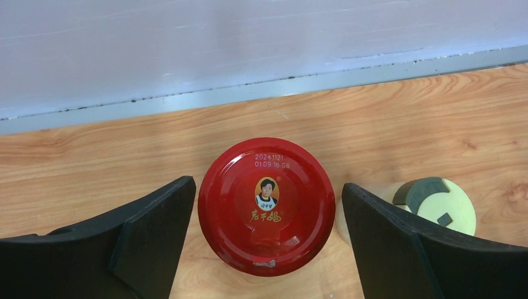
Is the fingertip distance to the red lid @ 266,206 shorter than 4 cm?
Yes

